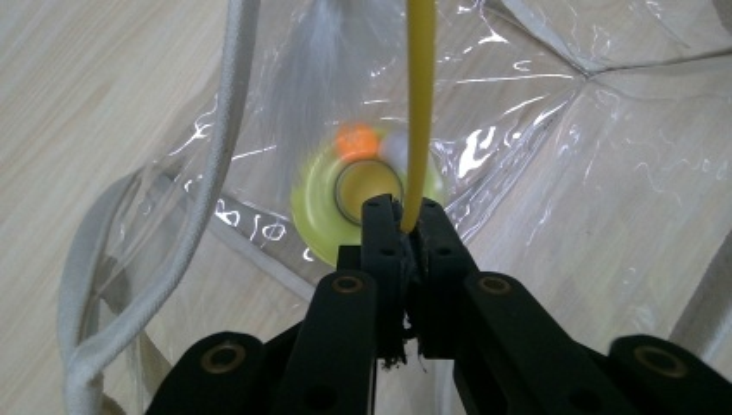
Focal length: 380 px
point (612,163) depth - 26.4 cm.
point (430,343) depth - 8.4 cm.
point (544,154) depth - 26.1 cm.
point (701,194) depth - 26.6 cm.
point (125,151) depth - 25.7 cm.
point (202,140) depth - 25.7 cm.
